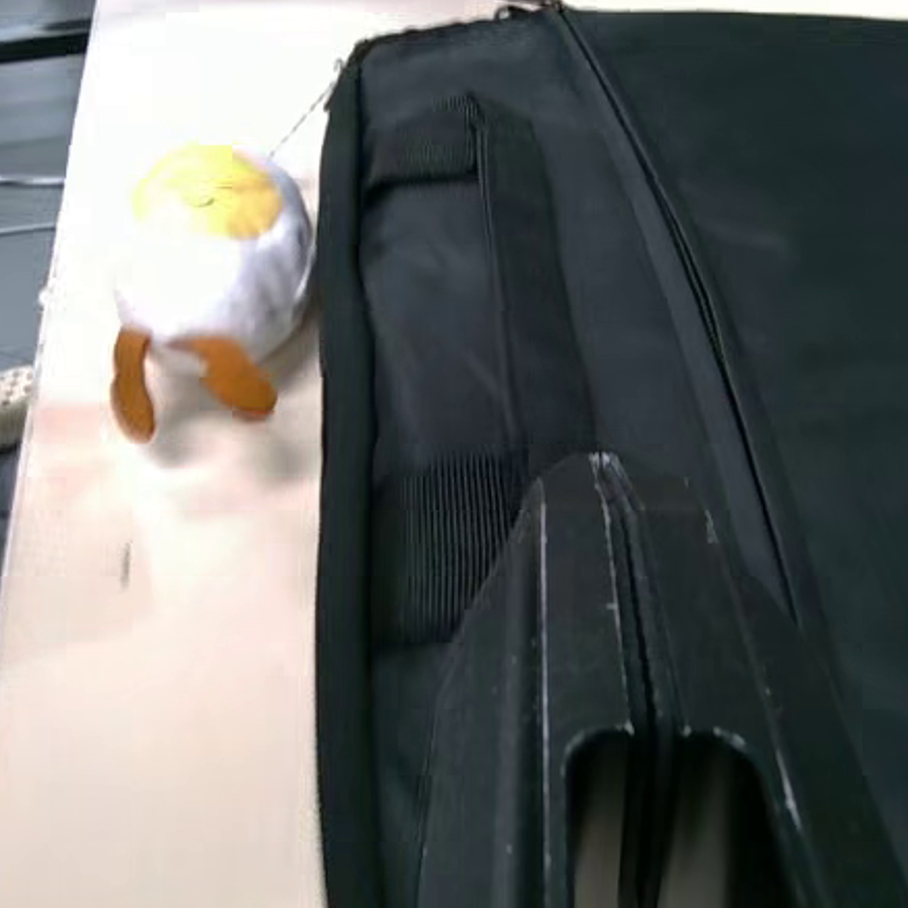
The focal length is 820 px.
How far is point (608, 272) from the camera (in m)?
0.253
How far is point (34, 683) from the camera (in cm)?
18.2
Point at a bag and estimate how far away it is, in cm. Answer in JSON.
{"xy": [759, 540], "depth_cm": 19.8}
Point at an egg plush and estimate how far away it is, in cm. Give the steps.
Location: (214, 256)
Edges: (114, 291), (306, 297)
Size in pixels = √((306 − 114)² + (297 − 291)²) = 192 px
True size ≈ 5.5 cm
Distance = focal length × true size / size in pixels = 820 × 5.5 / 192 = 23.5 cm
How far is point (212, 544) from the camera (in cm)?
20.4
